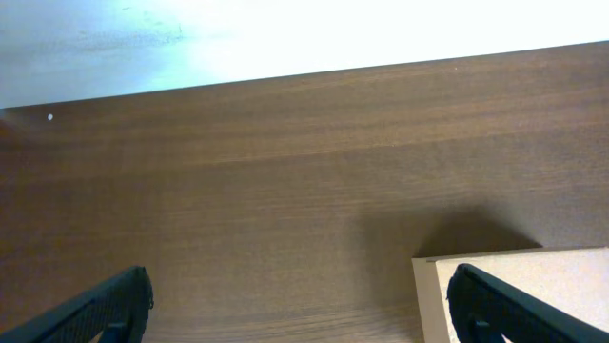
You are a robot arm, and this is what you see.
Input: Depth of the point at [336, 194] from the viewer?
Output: Around 19.0 in.
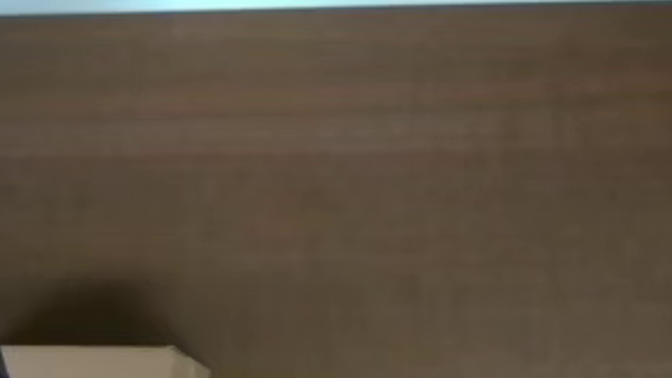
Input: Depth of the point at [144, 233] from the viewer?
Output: Around 24.6 in.
